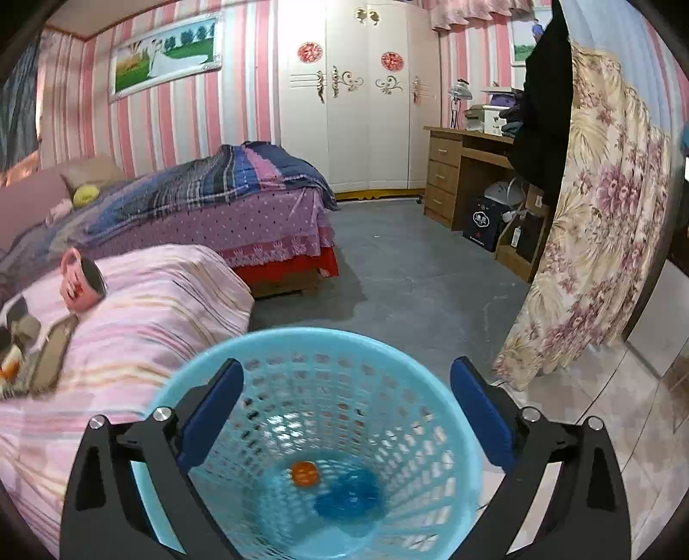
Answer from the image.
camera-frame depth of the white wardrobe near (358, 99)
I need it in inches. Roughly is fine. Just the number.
76

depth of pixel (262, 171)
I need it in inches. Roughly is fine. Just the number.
36

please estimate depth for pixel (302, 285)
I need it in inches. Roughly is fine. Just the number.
43

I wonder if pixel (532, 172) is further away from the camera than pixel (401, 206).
No.

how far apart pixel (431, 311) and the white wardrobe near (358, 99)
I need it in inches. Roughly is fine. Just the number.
76

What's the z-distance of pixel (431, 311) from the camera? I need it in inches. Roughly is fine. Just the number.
42

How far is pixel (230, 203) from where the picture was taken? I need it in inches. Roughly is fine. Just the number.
32

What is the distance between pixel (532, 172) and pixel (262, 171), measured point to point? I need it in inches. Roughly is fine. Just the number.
46

